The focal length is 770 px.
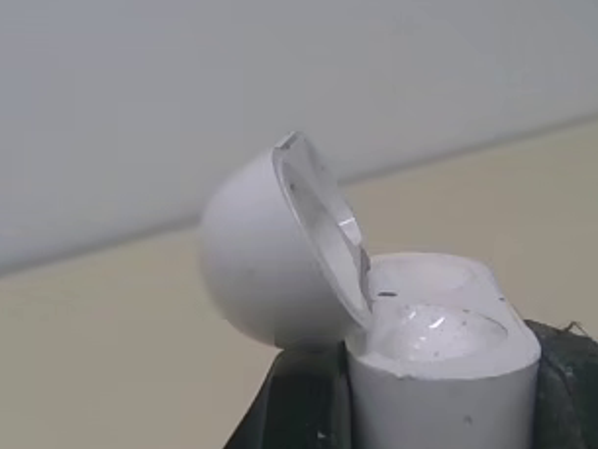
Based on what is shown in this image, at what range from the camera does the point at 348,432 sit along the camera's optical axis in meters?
0.071

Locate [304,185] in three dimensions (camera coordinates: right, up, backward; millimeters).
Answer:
(1, 4, -86)

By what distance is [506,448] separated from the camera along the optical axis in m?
0.075

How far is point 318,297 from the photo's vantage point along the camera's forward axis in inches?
3.15

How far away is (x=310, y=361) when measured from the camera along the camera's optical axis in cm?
7.9

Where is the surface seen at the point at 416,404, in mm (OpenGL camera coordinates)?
(11, -17, -73)

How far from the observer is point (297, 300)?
0.265ft

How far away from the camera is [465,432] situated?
0.073 m

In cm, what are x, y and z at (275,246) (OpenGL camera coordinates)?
(-0.2, -0.2, -7.9)

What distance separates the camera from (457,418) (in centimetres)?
7.2

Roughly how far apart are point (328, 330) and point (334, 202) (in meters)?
0.017

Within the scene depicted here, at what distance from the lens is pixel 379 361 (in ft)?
0.249

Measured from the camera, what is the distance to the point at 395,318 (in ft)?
0.271

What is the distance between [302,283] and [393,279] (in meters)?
0.016
